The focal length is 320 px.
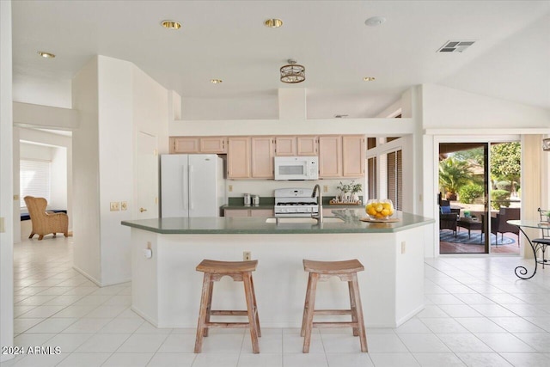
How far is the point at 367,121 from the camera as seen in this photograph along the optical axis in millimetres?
5438

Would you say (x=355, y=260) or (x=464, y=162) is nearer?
(x=355, y=260)

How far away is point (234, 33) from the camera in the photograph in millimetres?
3332

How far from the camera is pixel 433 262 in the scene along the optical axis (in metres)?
4.93

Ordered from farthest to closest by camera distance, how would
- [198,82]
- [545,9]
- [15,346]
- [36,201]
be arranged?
[36,201]
[198,82]
[545,9]
[15,346]

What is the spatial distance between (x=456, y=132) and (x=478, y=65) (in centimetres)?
110

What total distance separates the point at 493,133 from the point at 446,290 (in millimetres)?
2809

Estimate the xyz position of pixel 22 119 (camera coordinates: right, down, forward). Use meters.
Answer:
(-3.03, -0.77, 3.82)

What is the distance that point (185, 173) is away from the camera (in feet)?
16.4

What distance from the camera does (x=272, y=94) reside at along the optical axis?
5.63m

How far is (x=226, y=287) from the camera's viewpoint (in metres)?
2.81

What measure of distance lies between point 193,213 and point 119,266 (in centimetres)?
132

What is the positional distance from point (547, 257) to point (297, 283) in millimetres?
4555

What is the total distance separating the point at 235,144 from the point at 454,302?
154 inches

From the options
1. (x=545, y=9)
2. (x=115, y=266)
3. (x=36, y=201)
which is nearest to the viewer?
(x=545, y=9)

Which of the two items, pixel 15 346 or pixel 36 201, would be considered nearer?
pixel 15 346

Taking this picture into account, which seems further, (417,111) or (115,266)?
(417,111)

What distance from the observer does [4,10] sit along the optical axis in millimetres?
2258

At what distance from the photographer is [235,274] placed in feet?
7.77

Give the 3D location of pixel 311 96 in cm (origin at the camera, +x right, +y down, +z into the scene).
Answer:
(66, -157, 578)

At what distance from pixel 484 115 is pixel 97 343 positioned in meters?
5.85

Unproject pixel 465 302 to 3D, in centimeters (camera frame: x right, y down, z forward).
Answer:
(195, 122, 327)

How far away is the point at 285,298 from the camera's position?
279 centimetres
